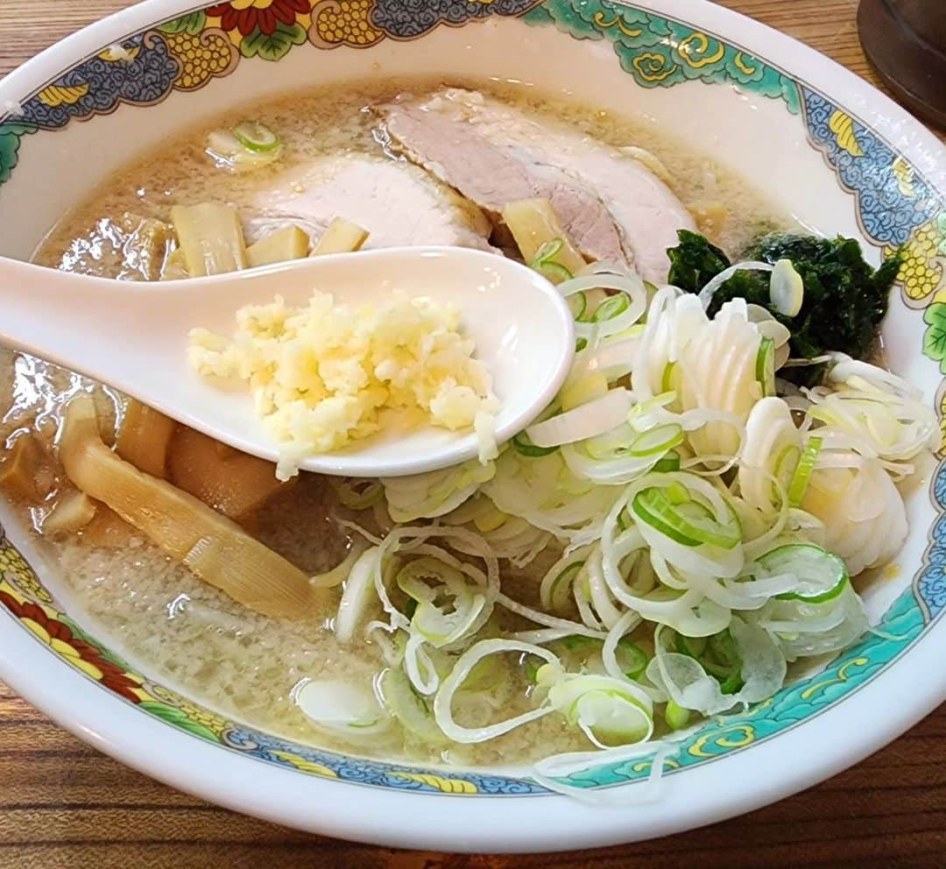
<question>Check the photo: how much farther is the dark green leafy vegetable at x=822, y=277 than the minced garlic mound at x=350, y=370? Reply in plain English.</question>
<answer>The distance from the camera to the dark green leafy vegetable at x=822, y=277 minus the distance to the minced garlic mound at x=350, y=370 comes out to 0.044 metres.</answer>
<question>What is the distance between the camera and pixel x=28, y=178? Reply in plain English.</question>
<answer>Measured from the camera, pixel x=28, y=178 is 0.299 metres away.</answer>
<question>What distance is there between the dark green leafy vegetable at x=822, y=277 and the braised bamboo shoot strip at x=181, y=524? Reply in plain English.</question>
<answer>The segment joining the dark green leafy vegetable at x=822, y=277 and the braised bamboo shoot strip at x=181, y=524 has a length of 0.140 metres.</answer>
